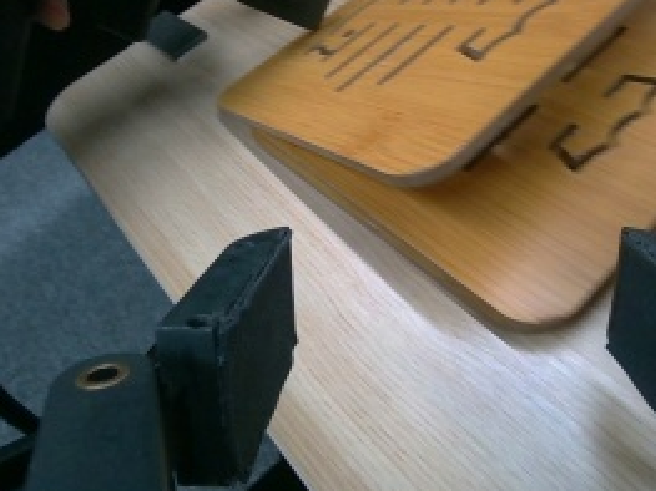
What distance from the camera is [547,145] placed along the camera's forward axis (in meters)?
0.153

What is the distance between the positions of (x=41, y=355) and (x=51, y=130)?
0.921 metres

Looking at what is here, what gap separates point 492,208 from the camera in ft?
0.484

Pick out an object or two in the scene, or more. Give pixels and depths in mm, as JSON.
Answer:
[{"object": "top trivet", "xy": [462, 43], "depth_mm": 157}]

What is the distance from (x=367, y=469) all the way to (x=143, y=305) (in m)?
0.985

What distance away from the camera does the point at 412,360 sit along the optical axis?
13.9cm

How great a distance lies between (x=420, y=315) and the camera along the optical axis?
0.146 meters

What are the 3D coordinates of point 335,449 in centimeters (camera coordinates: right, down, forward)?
(0.2, 5.0, 13.3)

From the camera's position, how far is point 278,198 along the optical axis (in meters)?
0.190

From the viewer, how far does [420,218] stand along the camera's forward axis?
0.509ft

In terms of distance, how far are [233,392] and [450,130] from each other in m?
0.083

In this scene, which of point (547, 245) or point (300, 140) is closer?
point (547, 245)

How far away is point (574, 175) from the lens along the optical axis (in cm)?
14.4

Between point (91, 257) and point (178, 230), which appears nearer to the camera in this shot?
point (178, 230)

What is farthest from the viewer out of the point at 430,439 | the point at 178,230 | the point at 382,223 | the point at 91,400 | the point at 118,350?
the point at 118,350

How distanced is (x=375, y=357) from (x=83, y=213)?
1.249 metres

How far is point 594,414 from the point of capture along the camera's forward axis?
116mm

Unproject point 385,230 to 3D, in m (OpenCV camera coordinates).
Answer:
(0.017, -0.004, 0.159)
